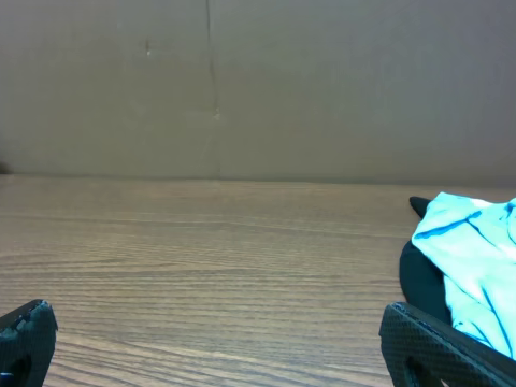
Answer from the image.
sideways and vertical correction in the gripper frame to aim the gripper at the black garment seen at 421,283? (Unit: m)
0.210 metres right, 0.163 metres down

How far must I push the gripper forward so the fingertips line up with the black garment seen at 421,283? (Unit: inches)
8.5 inches

